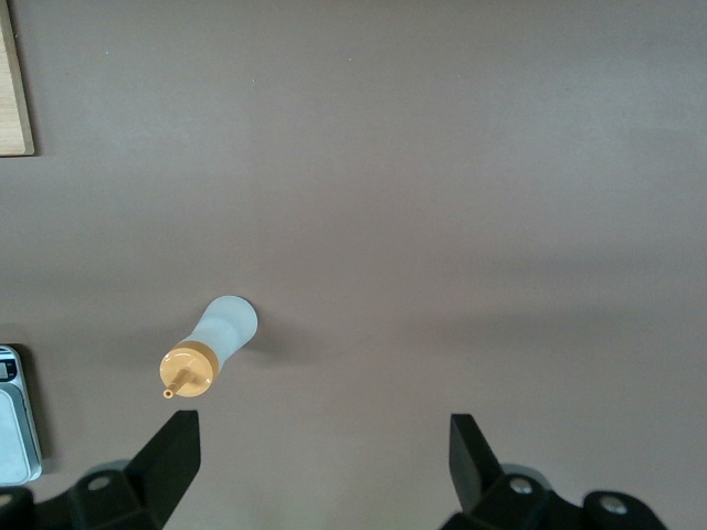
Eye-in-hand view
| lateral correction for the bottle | Left: 13.4 centimetres |
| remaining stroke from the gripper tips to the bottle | 32.2 centimetres |
